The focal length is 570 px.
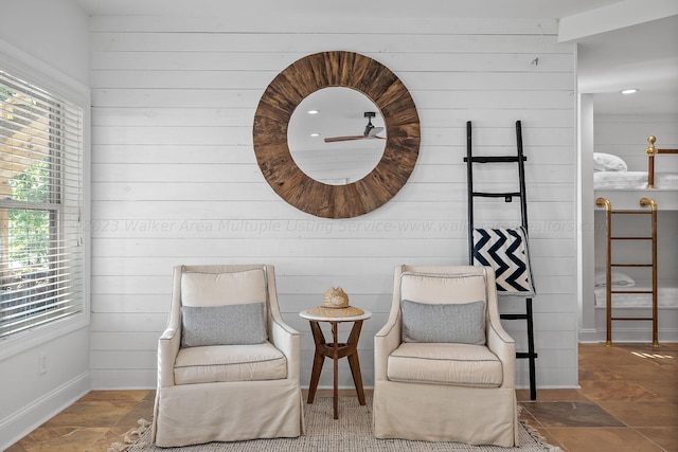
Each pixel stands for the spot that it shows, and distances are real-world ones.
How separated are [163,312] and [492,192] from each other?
2456 mm

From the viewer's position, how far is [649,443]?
9.92 feet

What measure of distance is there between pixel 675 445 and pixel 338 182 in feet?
8.18

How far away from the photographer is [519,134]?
389cm

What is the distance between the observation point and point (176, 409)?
2908 millimetres

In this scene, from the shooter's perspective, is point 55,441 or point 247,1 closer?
point 55,441

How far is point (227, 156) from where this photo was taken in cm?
397

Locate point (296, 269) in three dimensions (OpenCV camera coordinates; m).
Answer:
(-0.30, 0.31, 3.98)

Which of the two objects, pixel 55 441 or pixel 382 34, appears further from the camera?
pixel 382 34

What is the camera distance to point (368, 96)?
3.95m

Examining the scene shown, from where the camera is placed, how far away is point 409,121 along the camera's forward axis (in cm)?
395

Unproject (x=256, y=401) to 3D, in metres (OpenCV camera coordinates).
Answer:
(-0.43, 0.92, 2.97)

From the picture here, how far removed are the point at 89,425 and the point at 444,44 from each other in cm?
333

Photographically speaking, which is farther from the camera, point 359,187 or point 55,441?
point 359,187

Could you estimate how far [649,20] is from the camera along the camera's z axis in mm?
3605

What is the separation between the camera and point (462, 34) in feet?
13.0

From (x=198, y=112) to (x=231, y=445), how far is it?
222cm

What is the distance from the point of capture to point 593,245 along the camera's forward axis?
547 centimetres

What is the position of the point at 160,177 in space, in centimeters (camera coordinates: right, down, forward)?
(-125, -34, 396)

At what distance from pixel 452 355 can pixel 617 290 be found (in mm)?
3405

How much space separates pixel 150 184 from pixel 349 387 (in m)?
1.99
